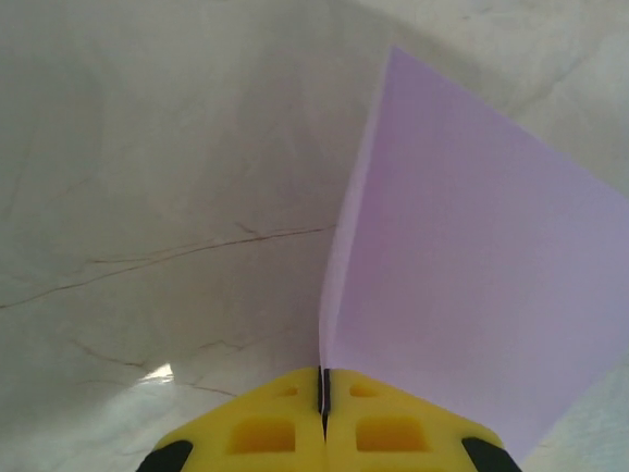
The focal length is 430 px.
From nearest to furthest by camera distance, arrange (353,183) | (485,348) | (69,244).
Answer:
(69,244)
(353,183)
(485,348)

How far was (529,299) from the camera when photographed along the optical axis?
18.4cm

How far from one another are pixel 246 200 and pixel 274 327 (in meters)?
0.036

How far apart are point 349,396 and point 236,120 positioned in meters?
0.063

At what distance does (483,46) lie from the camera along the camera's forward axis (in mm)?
134

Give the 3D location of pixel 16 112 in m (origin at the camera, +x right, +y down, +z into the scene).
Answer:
(-0.052, -0.022, 0.075)

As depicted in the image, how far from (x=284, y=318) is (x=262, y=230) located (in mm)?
26

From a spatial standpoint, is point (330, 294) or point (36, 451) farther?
point (330, 294)

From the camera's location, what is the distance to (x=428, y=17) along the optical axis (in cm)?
11.9

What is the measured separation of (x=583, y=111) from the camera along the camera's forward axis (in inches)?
6.94

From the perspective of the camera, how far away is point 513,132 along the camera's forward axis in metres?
0.153

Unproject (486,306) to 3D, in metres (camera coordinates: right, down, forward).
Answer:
(0.068, 0.028, 0.167)

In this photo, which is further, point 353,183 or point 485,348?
point 485,348

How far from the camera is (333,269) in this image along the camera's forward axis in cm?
12.2

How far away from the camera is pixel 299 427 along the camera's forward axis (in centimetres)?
6.7

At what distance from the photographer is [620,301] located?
24.2 cm

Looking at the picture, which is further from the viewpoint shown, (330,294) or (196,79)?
(330,294)

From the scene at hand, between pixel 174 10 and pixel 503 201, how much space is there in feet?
0.417

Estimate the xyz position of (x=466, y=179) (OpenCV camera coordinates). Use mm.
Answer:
(52, -19, 144)

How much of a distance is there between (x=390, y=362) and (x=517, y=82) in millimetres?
107

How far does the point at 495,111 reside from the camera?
0.145 meters

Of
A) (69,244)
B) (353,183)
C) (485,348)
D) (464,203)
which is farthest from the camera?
(485,348)
